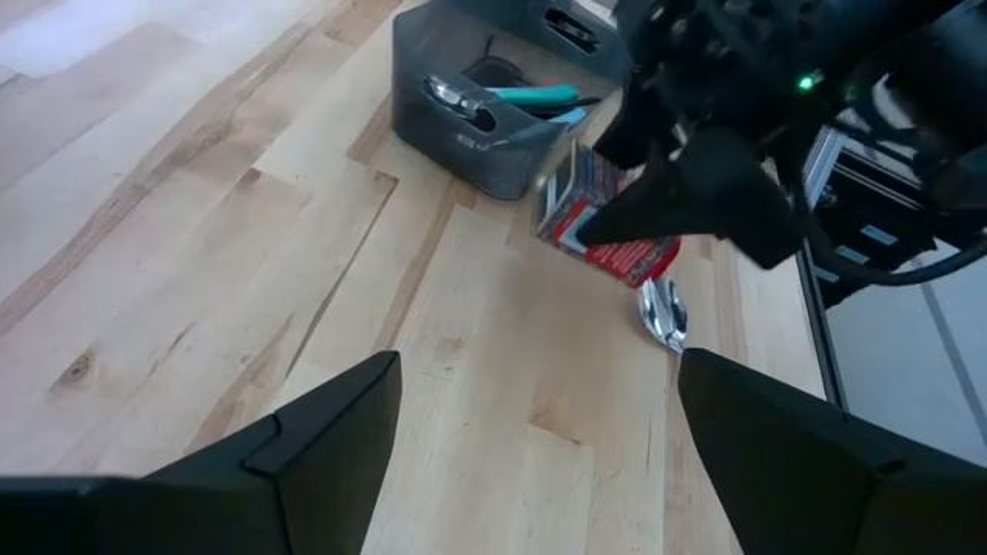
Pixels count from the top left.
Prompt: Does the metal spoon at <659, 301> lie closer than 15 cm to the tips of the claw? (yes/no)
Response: no

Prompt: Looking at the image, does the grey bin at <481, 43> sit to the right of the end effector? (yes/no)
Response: no

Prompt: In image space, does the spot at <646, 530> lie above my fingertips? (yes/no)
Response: no

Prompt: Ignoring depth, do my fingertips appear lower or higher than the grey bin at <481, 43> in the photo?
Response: lower

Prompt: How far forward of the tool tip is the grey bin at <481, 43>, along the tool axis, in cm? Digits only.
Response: 43.1

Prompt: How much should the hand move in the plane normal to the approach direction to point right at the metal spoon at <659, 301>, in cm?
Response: 10.6 right, then 8.2 down

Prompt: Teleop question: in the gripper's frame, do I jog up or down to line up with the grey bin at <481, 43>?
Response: up

